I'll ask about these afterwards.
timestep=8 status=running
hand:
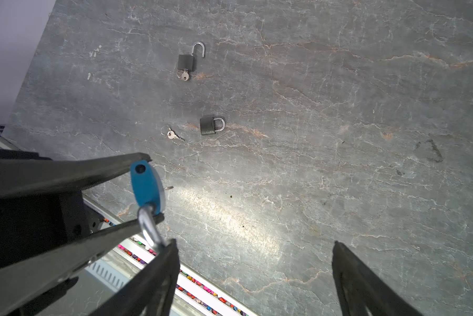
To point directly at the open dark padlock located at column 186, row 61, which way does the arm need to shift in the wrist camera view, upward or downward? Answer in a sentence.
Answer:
In the wrist camera image, pointing straight at the open dark padlock located at column 186, row 61 requires the gripper to move up.
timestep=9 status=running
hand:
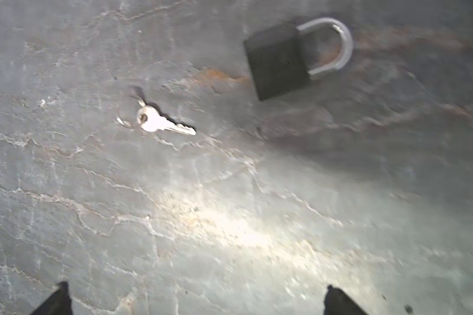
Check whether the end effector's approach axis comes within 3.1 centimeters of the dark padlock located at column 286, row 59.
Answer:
No
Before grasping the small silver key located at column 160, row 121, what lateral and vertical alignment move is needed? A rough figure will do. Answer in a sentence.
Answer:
Lining the jaws up with the small silver key located at column 160, row 121 requires a translation of 2 centimeters to the left and 1 centimeter up.
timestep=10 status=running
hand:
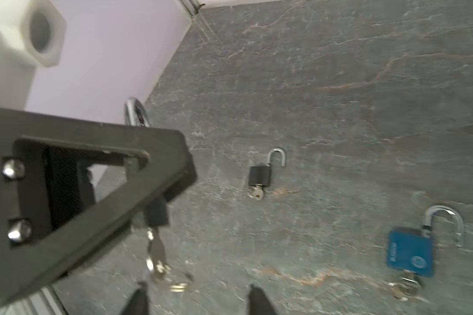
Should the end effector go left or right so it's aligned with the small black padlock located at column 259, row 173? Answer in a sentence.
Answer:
The small black padlock located at column 259, row 173 is positioned to the gripper's right.
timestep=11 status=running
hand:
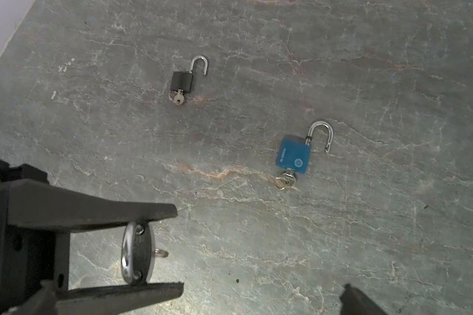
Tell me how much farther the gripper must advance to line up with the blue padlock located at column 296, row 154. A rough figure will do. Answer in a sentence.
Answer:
The approach-axis offset between the TCP and the blue padlock located at column 296, row 154 is 27 centimeters.
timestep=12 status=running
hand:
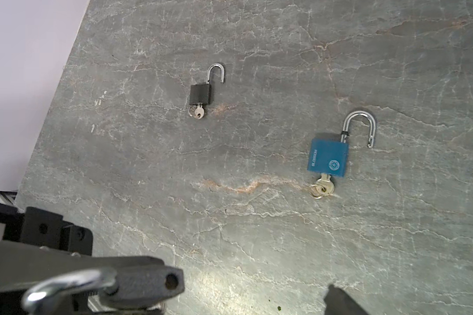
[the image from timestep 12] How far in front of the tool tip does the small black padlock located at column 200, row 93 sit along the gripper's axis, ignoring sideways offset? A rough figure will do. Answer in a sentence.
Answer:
Moving straight along its axis, the tool tip reaches the level of the small black padlock located at column 200, row 93 after 35 centimeters.
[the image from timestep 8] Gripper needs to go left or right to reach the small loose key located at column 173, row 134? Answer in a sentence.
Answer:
To line up with the small loose key located at column 173, row 134, the gripper must shift left.
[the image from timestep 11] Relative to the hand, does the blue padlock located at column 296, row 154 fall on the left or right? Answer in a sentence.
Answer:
To bring the tool in line with the blue padlock located at column 296, row 154, nudge it right.
